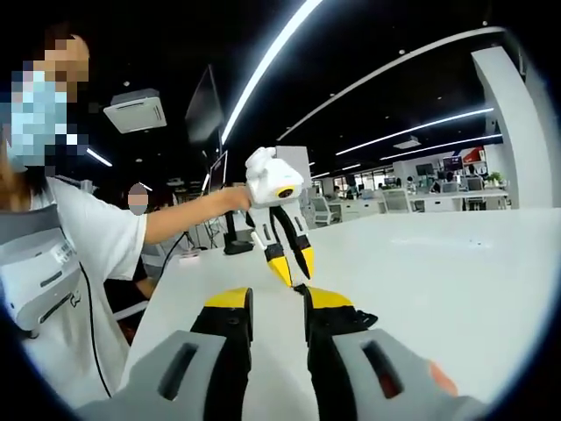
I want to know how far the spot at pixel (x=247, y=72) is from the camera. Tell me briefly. Approximately 212 cm.
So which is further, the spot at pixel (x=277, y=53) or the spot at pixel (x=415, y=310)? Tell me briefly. The spot at pixel (x=277, y=53) is deeper.
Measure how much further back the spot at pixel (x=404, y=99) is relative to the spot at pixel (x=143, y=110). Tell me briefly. 63 cm farther.
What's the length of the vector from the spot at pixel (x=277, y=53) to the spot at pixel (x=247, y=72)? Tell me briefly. Roughly 73 cm.
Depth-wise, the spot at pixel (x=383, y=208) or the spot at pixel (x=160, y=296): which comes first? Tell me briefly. I'd say the spot at pixel (x=160, y=296).
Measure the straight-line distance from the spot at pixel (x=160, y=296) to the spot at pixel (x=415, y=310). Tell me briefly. 40 cm
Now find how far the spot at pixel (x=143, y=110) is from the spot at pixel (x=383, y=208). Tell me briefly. Around 398 cm, point to point.
